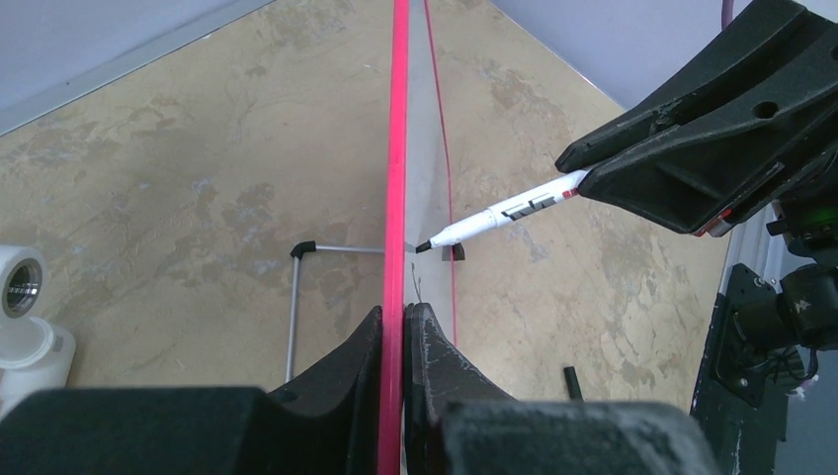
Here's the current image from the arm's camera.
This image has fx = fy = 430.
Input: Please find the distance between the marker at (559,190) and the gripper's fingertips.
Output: about 8.7 cm
